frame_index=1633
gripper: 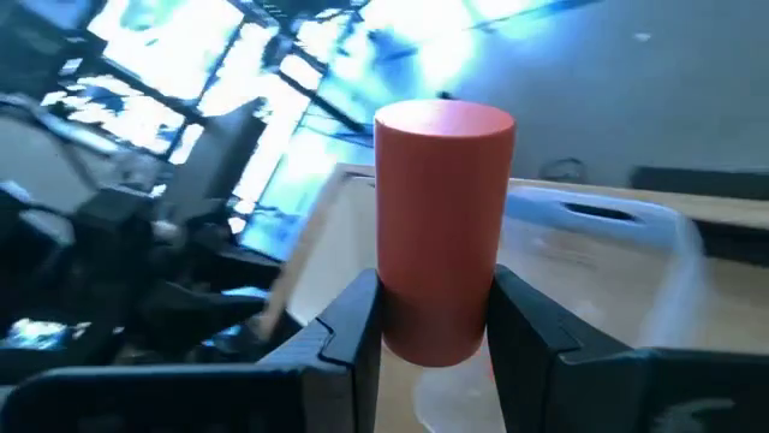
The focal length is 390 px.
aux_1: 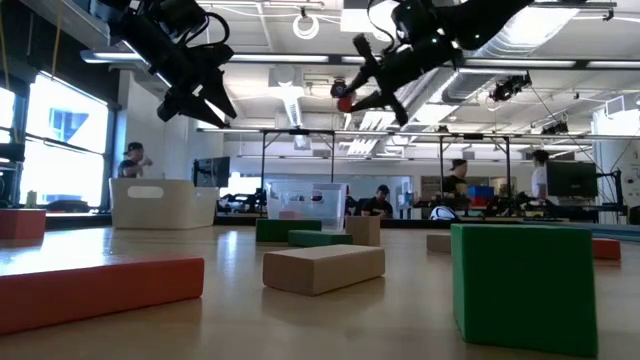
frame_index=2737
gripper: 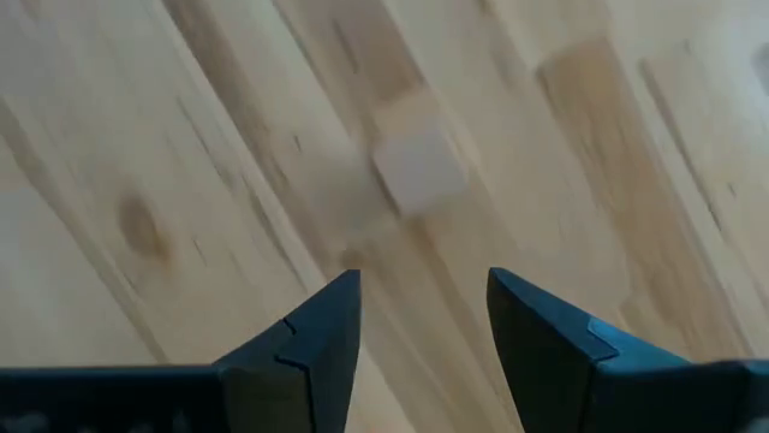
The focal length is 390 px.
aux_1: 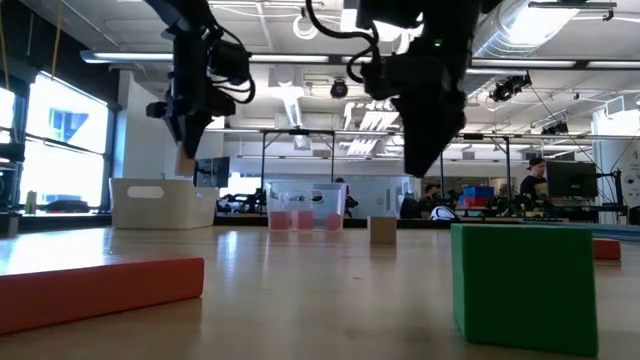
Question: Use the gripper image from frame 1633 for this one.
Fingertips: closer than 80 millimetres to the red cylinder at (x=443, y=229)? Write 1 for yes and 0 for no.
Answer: 1

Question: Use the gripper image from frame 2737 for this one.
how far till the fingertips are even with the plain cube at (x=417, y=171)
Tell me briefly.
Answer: 86 millimetres more.

